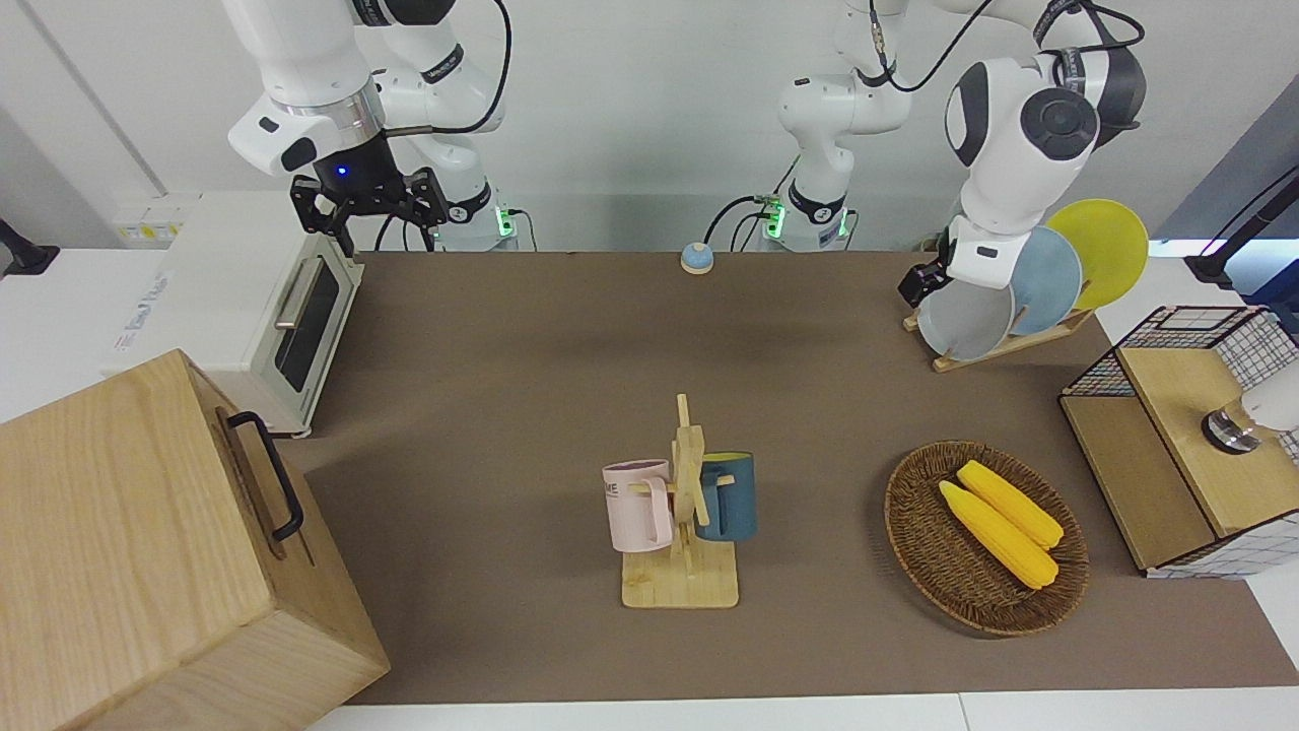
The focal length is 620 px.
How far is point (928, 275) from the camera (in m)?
0.802
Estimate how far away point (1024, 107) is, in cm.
58.7
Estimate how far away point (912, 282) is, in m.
0.823
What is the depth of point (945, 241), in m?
0.769
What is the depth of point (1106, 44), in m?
0.649
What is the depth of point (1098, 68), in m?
0.627
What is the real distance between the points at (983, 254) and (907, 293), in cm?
15.2
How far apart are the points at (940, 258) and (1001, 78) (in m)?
0.224
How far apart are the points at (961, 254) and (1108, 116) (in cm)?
18.7
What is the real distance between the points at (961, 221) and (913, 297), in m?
0.146
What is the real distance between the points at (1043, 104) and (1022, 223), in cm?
13.2
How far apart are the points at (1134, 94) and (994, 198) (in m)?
0.163
